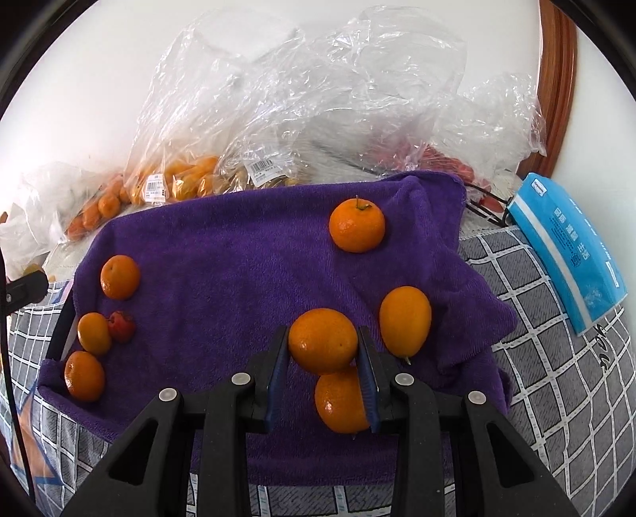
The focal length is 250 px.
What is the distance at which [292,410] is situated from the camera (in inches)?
4.65

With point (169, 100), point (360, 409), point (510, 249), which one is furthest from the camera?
point (169, 100)

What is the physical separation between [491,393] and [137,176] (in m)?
0.429

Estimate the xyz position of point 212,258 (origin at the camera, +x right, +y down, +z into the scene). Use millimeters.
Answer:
(-94, -11, 195)

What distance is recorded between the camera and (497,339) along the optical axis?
101mm

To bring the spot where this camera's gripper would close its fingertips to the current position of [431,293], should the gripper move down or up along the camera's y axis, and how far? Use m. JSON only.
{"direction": "up", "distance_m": 0.022}

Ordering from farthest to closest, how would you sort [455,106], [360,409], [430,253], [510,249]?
[455,106]
[510,249]
[430,253]
[360,409]

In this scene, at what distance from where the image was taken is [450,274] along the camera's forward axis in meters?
0.137

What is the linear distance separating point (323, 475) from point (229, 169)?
26.3cm

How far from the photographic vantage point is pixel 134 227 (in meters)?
0.198

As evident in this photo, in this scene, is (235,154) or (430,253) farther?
(235,154)

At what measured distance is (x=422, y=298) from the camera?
13.1 centimetres

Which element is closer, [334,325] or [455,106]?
[334,325]

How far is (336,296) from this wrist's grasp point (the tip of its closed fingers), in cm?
4.1

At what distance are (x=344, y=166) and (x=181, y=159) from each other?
20.2 centimetres

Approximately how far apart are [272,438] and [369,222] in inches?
6.02

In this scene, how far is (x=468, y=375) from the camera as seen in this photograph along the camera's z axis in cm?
10.7

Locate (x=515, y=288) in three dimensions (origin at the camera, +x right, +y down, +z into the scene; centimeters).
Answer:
(16.1, 1.4, 15.8)

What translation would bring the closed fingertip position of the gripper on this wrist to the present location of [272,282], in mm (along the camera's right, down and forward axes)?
(-37, -28, 47)

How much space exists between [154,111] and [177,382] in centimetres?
30.7

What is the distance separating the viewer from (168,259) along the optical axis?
0.645 ft

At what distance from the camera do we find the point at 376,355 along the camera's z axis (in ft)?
0.296

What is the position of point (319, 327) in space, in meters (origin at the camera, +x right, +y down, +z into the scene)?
(-0.001, 0.024, 0.104)

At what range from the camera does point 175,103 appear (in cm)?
20.8

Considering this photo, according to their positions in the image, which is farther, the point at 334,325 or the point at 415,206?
the point at 415,206

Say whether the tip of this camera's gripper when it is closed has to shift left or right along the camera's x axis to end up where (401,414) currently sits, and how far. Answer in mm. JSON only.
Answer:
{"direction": "right", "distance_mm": 24}

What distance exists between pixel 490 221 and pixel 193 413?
279 millimetres
